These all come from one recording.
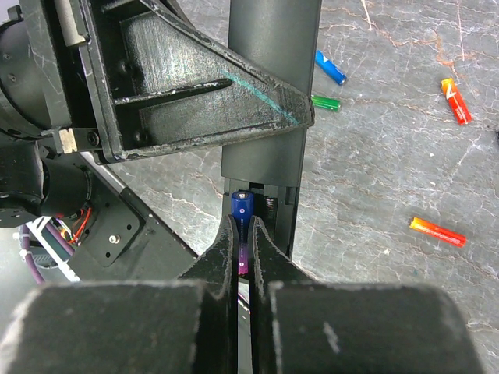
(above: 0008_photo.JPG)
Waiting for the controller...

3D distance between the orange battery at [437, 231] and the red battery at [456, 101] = 0.116 m
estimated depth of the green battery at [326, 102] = 0.295 m
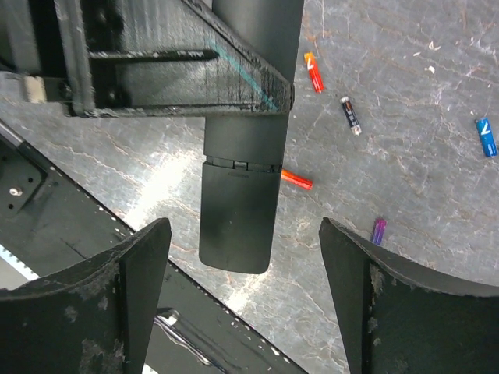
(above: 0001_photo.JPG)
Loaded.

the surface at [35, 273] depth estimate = 0.363 m
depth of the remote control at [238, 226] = 0.152 m
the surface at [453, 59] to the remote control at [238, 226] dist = 0.326 m
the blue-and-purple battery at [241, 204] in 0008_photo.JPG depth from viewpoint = 0.139 m
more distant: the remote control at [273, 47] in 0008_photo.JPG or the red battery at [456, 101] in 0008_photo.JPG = the red battery
